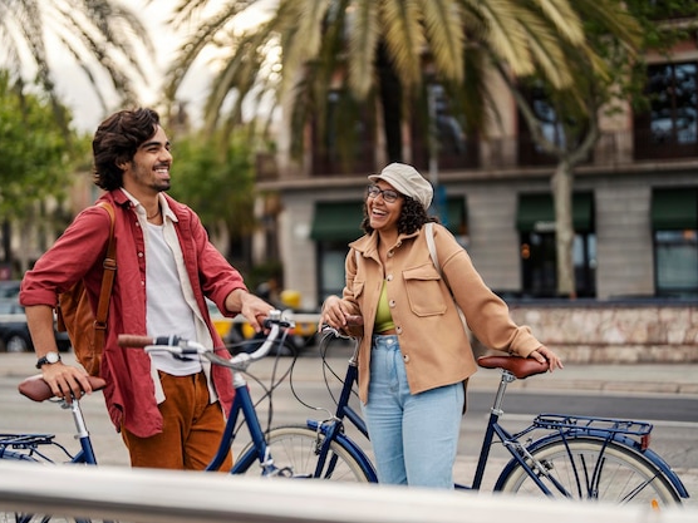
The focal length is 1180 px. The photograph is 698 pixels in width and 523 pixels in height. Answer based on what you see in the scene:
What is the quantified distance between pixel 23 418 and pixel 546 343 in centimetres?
831

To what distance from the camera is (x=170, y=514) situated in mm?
1910

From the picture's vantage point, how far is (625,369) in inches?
630

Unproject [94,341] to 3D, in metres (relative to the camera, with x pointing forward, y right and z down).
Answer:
(4.30, -0.93, 0.29)

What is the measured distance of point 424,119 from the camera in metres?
22.0

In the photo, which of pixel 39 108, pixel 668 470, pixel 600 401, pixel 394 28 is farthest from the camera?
pixel 39 108

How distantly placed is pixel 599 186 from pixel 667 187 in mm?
1919

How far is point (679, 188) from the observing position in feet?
112

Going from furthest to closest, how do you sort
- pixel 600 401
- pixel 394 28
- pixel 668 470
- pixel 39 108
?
pixel 39 108 > pixel 394 28 > pixel 600 401 > pixel 668 470

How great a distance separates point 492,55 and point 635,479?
1927 cm

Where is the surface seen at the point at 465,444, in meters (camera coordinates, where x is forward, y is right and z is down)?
(9.73, 0.96, 1.51)

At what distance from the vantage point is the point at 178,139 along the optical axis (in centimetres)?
5808

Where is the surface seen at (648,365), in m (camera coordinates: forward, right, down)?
(16.54, 4.18, 1.46)

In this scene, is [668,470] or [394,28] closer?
[668,470]

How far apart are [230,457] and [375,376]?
70 centimetres

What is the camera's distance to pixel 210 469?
4.21 metres

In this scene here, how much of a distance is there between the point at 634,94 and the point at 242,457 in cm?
2326

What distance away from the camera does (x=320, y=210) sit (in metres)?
37.8

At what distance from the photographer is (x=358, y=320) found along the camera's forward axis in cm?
463

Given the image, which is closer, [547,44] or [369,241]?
[369,241]

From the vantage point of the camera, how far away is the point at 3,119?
105 feet

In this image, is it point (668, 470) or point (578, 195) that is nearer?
point (668, 470)

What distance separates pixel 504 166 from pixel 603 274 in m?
4.33
